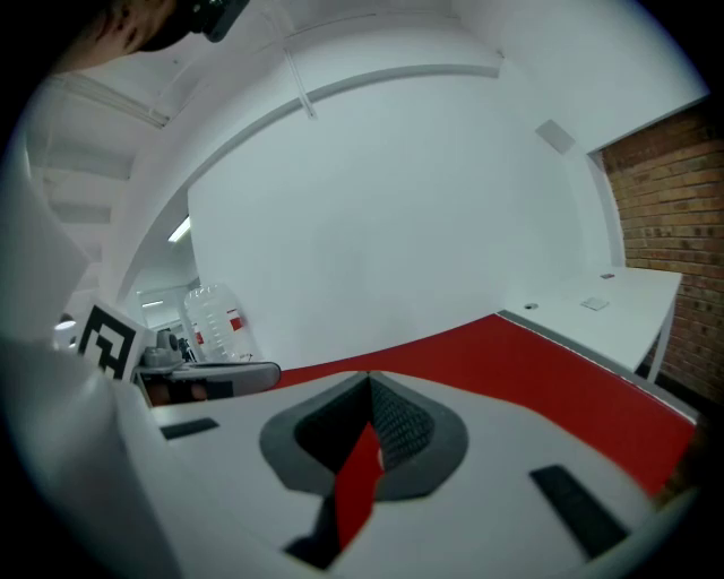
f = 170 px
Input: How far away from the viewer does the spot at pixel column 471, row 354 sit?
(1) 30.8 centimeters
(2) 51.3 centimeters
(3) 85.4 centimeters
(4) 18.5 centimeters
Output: 2
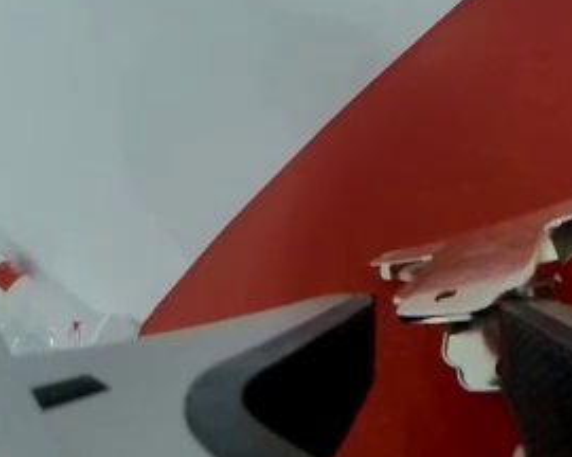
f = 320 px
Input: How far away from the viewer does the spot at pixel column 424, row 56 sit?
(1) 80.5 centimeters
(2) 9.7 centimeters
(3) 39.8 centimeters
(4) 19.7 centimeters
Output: 3
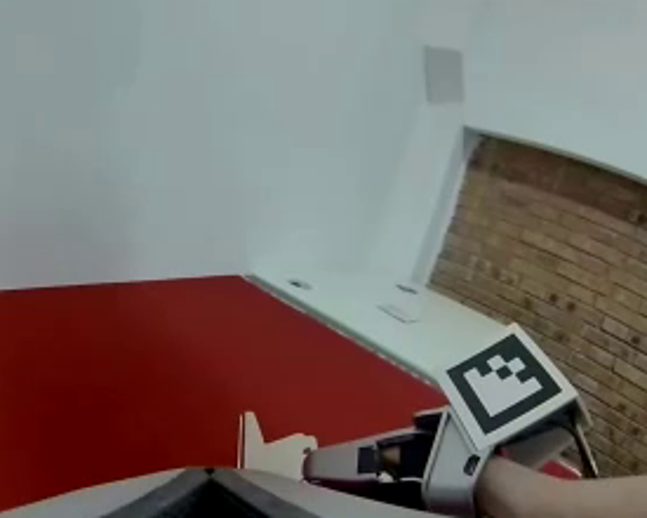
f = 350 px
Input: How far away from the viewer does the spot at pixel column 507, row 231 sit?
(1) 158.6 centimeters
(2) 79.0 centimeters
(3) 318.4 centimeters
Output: 1
